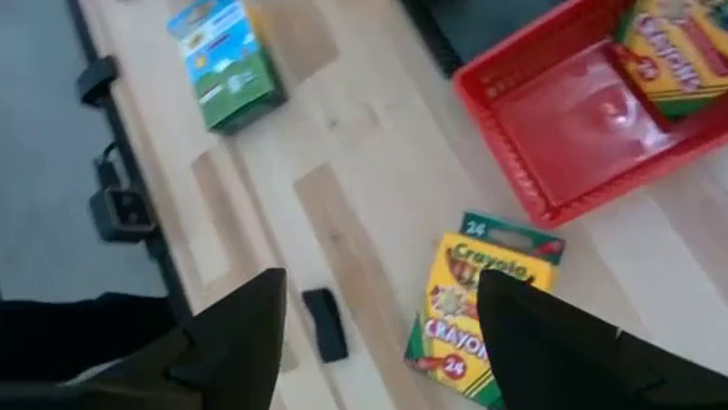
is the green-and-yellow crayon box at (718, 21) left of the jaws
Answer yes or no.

No

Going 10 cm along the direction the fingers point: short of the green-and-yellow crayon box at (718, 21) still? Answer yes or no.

Yes

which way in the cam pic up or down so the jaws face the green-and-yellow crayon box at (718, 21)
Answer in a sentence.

In my own camera frame, to point at the green-and-yellow crayon box at (718, 21) I have to go up.

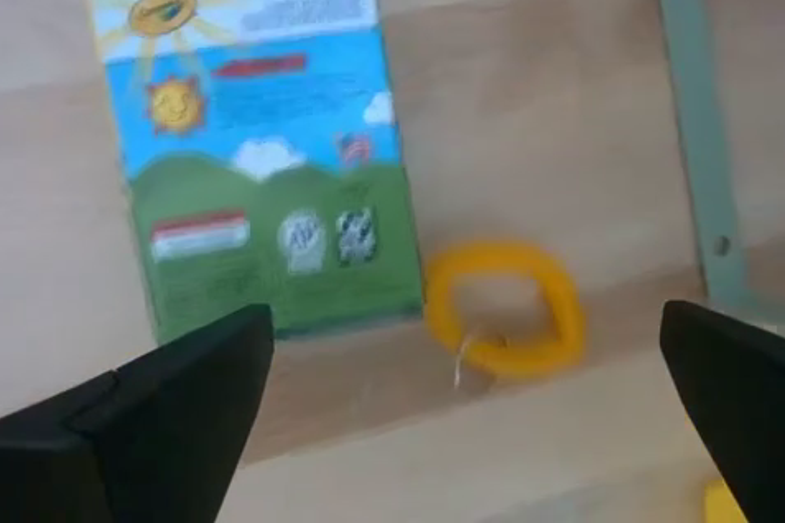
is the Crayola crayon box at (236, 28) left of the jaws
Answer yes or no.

Yes

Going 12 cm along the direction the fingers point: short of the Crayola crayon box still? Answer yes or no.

No

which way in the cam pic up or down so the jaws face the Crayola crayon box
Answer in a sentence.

In my own camera frame, to point at the Crayola crayon box I have to go up.

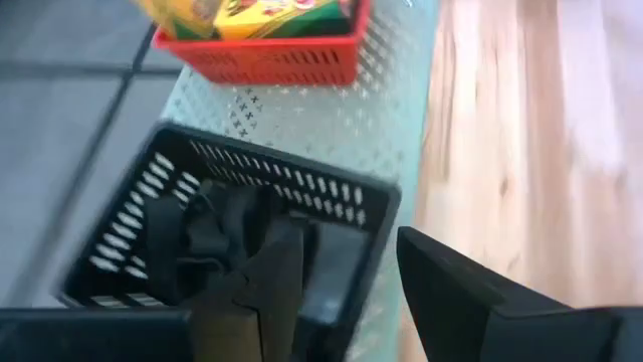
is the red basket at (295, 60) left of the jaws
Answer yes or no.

Yes

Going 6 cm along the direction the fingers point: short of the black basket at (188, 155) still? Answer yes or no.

Yes

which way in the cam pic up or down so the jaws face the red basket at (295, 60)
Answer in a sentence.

In my own camera frame, to point at the red basket at (295, 60) I have to go up.

